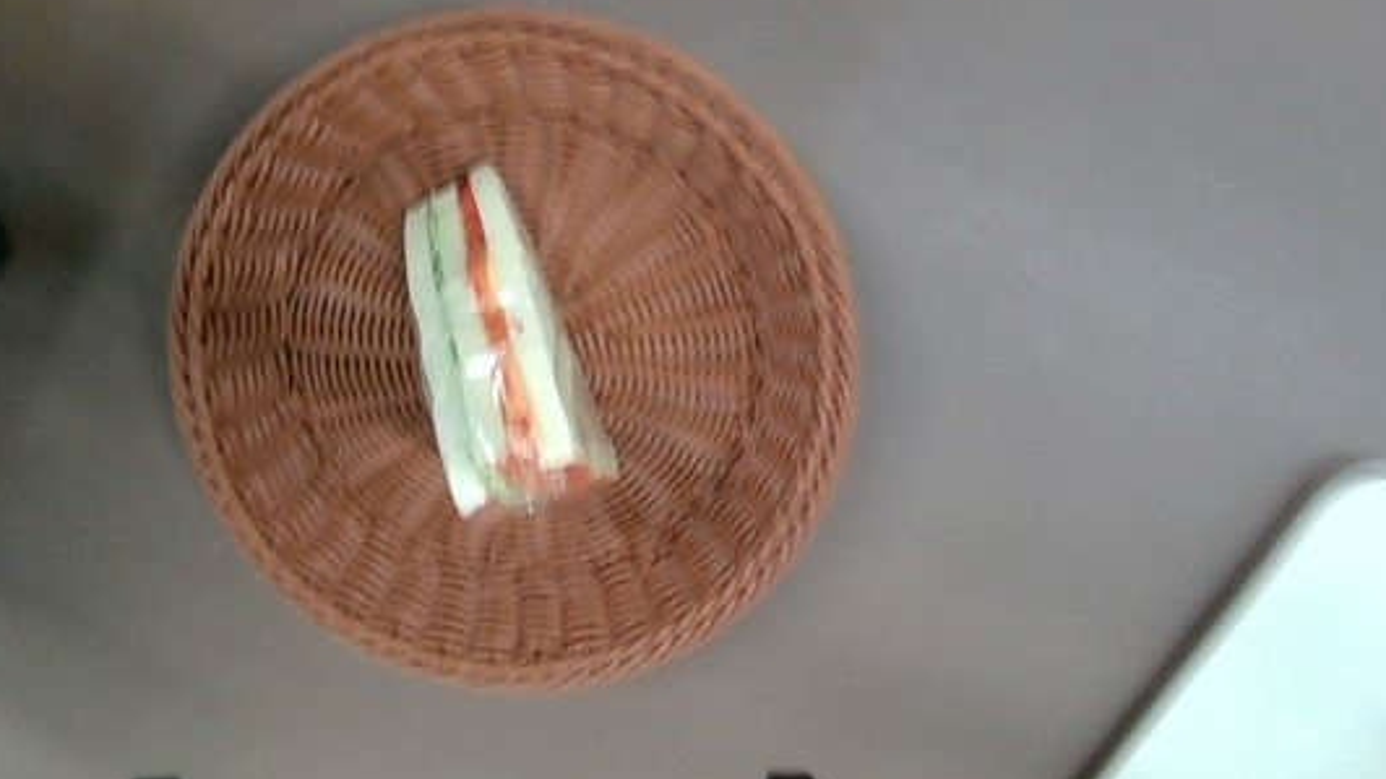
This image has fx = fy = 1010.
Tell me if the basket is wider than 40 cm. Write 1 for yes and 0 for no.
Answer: 0
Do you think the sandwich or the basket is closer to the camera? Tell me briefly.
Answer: I'd say the sandwich.
